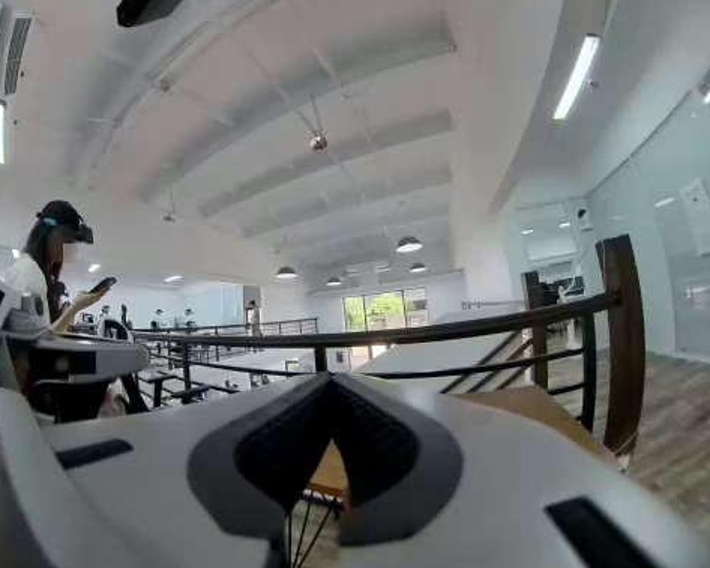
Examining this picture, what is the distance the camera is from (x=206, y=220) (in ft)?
15.73

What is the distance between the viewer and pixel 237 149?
3.06 meters

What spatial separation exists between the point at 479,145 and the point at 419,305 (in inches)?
187.50

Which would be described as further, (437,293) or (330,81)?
(437,293)

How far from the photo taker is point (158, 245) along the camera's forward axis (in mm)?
4142

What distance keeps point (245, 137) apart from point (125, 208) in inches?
139.10

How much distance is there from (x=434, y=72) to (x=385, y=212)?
369.4cm

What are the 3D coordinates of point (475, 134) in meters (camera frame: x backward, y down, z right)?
(-2.279, -1.774, 1.502)

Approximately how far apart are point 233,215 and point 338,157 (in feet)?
10.21

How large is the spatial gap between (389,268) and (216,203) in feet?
16.34

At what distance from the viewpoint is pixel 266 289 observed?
6.08 m

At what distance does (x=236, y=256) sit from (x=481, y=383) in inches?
234.86

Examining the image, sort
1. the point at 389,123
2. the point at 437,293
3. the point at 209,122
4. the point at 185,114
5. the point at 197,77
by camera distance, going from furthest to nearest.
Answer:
the point at 437,293 → the point at 389,123 → the point at 209,122 → the point at 185,114 → the point at 197,77

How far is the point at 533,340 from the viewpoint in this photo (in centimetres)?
210.2

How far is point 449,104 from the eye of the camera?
2.75 m

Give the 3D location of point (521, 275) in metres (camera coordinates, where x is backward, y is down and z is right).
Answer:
(-2.200, -0.064, 1.812)

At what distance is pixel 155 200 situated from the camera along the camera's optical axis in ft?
11.92

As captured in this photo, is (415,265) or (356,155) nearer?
(356,155)

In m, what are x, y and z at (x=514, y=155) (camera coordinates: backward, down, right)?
(-1.543, -1.041, 1.364)

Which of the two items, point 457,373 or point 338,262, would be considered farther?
point 338,262

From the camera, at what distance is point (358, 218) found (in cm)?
589.6

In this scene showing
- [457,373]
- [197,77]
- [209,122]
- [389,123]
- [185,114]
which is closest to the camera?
[457,373]

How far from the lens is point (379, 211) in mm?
5621
